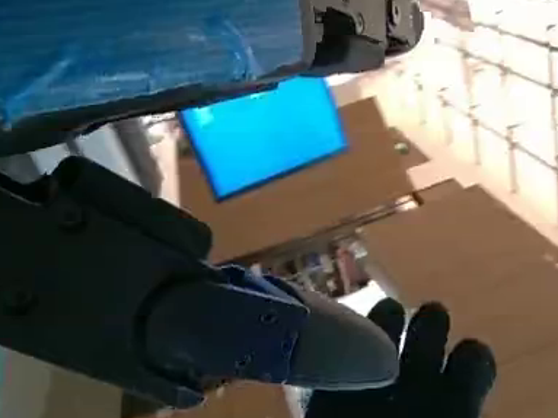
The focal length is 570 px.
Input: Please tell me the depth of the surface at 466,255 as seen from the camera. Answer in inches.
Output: 106.9
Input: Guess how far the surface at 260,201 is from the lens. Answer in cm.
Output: 356.7
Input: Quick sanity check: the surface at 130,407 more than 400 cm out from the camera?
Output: No
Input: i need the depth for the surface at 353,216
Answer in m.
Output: 3.445
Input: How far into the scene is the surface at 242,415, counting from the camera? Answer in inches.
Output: 96.8
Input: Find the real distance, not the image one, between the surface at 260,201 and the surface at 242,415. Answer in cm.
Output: 143.7
